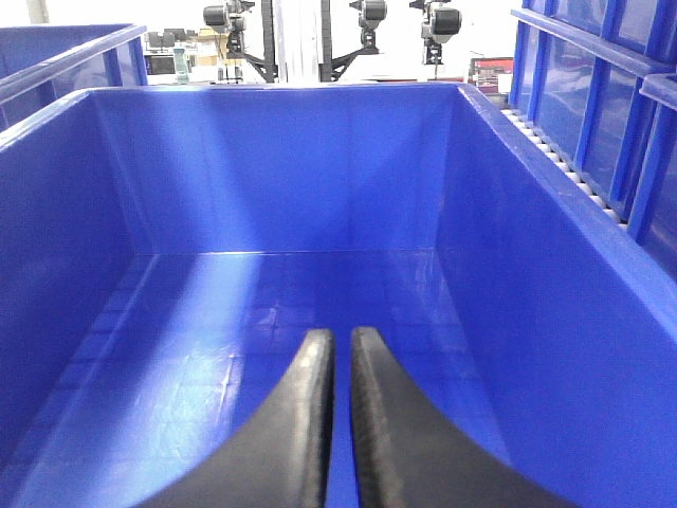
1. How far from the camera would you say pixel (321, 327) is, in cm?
Depth: 43.0 cm.
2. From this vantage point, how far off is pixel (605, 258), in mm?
About 212 mm.
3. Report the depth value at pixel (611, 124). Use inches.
Somewhere near 24.3 in.
